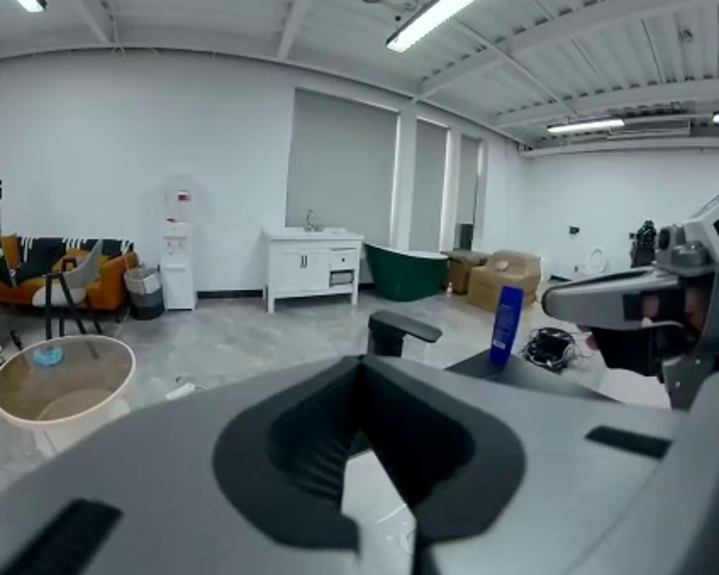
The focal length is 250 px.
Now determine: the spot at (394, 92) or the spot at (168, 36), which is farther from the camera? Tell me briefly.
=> The spot at (394, 92).
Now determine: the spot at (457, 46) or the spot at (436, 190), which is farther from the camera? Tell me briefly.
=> The spot at (436, 190).
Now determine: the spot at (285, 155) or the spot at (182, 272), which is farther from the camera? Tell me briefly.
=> The spot at (285, 155).
